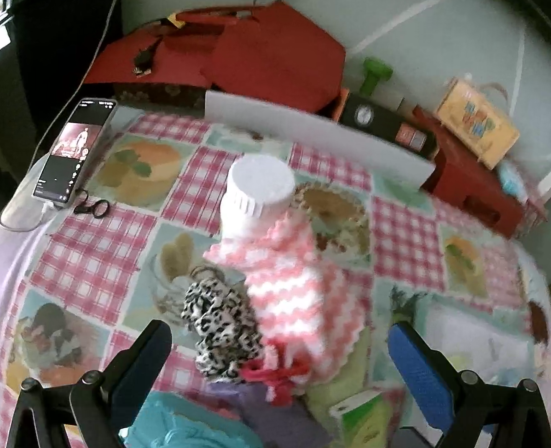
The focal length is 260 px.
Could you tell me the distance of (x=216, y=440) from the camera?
0.313ft

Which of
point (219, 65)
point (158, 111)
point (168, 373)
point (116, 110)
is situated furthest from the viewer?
point (158, 111)

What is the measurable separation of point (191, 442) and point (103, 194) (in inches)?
10.96

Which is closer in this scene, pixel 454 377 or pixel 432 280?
pixel 454 377

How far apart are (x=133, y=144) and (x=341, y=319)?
1.113 ft

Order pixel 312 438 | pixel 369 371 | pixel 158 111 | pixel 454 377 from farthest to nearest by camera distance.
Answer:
1. pixel 158 111
2. pixel 369 371
3. pixel 312 438
4. pixel 454 377

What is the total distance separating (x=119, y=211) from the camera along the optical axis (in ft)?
0.832

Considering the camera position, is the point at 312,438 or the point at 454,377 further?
the point at 312,438

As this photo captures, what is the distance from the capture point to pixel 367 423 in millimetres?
150

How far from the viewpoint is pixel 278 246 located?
19.7 centimetres

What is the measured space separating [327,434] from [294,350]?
3.61 inches

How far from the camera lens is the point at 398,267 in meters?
0.290

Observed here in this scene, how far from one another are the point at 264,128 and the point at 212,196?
172 mm

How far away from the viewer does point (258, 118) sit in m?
0.389

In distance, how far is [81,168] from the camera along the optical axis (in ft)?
0.822

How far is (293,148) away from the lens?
1.191ft

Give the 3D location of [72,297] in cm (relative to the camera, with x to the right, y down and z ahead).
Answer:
(-20.3, 6.6, 18.8)

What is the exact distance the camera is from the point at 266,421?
0.507 ft

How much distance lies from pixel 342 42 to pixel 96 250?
656mm

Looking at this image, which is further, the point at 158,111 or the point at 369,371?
the point at 158,111

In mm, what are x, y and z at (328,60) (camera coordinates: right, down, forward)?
(95, -305, 401)

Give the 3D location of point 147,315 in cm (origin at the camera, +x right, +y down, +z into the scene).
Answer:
(-11.8, 8.1, 20.3)

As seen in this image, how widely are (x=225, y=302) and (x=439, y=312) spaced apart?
0.260 meters
